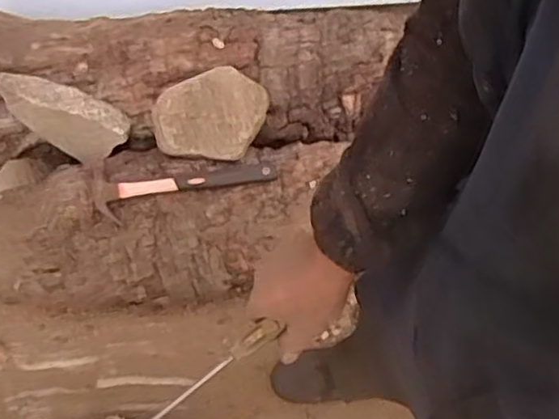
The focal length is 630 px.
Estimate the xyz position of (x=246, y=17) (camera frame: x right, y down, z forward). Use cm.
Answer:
(-6.8, -39.4, 128.9)

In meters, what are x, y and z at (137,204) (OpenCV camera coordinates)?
(-0.255, -0.009, 1.138)

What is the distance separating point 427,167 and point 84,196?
2.717ft

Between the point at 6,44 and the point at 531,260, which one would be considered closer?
the point at 531,260

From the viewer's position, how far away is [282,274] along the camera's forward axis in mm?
546

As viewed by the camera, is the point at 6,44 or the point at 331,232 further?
the point at 6,44

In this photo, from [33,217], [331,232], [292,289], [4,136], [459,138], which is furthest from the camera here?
[4,136]

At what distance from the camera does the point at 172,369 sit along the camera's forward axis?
130.7 cm

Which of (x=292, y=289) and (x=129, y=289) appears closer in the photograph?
(x=292, y=289)

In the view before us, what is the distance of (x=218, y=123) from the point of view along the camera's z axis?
1.144 meters

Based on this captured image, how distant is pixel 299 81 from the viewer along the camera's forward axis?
1.211 meters

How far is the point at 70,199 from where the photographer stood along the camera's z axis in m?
1.133

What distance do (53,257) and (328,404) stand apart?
615mm

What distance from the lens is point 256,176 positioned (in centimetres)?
113.6

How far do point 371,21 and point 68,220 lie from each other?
0.705 meters

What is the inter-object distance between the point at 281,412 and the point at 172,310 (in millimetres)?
309

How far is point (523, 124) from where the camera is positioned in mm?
304

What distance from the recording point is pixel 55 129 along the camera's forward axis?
1.170 m

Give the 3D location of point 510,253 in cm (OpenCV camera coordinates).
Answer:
(12.2, 2.3, 32.6)

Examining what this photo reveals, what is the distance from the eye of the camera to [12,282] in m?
1.182

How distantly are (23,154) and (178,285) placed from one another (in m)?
0.460

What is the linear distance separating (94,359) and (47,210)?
0.354 metres

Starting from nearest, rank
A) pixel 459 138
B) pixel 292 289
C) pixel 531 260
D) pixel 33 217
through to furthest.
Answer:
1. pixel 531 260
2. pixel 459 138
3. pixel 292 289
4. pixel 33 217
